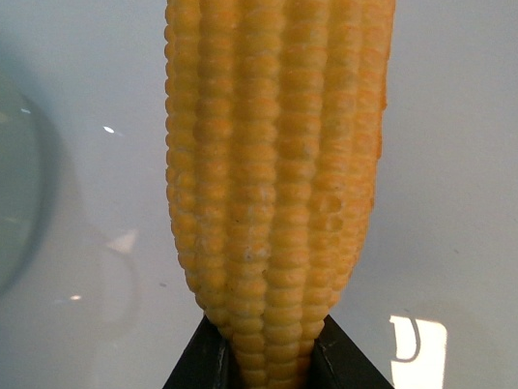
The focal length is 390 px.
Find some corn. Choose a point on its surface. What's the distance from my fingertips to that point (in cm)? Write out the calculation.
Where the fingertips would meet: at (263, 306), depth ≈ 10.0 cm
Corn: at (276, 176), depth ≈ 6.7 cm
Ahead = object depth − fingertip depth = 6.7 − 10.0 = -3.3 cm
Right of the fingertips ≈ 0.0 cm
Down from the fingertips ≈ -3.0 cm
Distance = √(ahead² + right² + down²) = √((-3.3)² + 0.0² + (-3.0)²) = 4.5 cm
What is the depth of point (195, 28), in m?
0.07
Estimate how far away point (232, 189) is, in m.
0.07
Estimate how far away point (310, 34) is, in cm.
6.3
